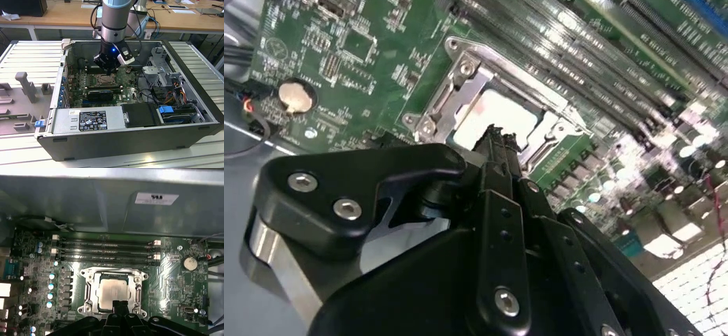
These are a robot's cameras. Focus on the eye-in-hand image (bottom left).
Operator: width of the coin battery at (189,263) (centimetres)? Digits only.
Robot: 2.4
